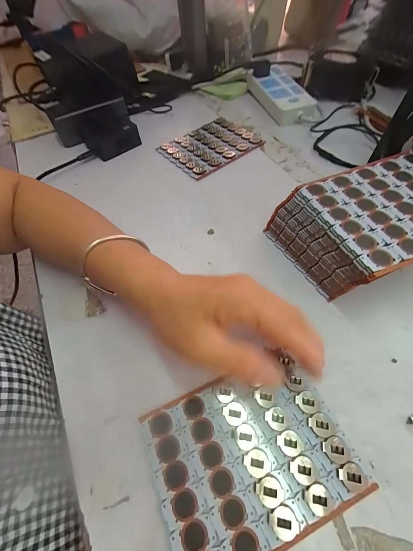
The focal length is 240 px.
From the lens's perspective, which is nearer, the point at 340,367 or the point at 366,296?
the point at 340,367

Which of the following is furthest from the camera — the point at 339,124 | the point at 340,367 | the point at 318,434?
the point at 339,124

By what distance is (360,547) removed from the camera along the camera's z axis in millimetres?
166

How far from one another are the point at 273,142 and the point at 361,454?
0.429 m

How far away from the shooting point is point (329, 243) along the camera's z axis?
0.225 m

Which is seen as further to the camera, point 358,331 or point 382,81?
point 382,81

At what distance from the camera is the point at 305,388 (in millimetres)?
212

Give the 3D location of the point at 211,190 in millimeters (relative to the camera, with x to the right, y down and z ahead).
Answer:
(9, -144, 411)

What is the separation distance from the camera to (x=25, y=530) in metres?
0.163

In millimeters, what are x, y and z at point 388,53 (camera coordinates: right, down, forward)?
(340, -416, 455)

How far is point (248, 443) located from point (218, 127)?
473 mm

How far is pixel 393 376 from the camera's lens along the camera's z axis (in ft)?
0.717

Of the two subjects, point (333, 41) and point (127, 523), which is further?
point (333, 41)

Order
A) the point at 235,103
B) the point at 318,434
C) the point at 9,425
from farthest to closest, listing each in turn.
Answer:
the point at 235,103 → the point at 318,434 → the point at 9,425

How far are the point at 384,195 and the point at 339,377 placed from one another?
17.9cm

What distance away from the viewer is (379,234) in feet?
0.697

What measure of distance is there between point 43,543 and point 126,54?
613mm

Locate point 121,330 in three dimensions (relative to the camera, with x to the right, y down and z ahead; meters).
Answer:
(-0.089, 0.058, 0.255)

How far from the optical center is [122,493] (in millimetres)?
184

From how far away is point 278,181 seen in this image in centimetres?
40.3

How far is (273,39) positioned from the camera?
0.669m

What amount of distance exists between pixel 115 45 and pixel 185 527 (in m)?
0.655

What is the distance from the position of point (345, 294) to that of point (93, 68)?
50.3 cm
